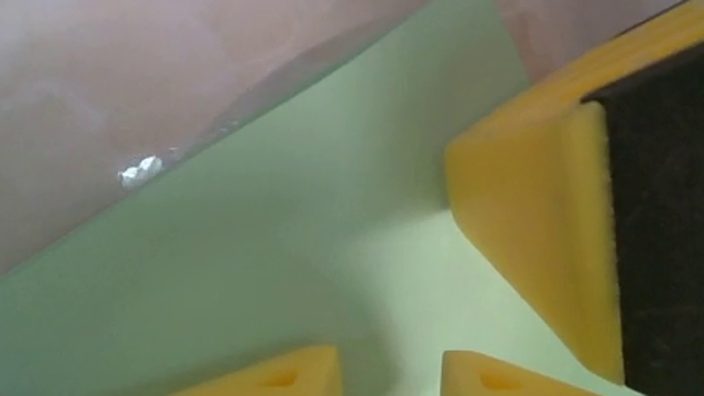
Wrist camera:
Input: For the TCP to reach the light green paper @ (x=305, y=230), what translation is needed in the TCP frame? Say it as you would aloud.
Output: left one centimetre, up two centimetres, forward one centimetre
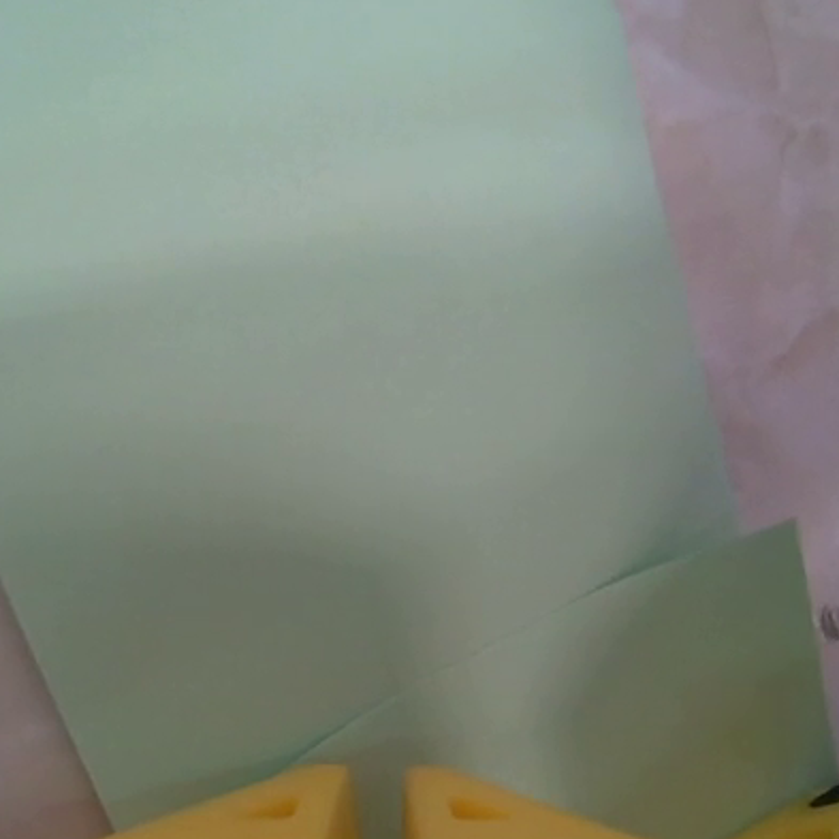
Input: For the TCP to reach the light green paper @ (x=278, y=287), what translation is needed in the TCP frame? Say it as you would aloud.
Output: left one centimetre, up five centimetres, forward two centimetres
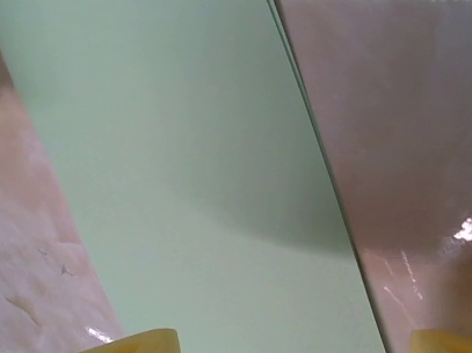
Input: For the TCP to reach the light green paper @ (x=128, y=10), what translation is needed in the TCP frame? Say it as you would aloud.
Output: left four centimetres, up six centimetres, forward five centimetres
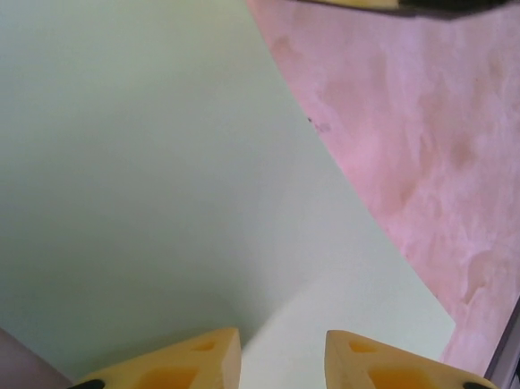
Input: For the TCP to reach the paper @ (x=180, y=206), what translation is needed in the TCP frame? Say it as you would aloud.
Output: left three centimetres, up three centimetres, forward one centimetre
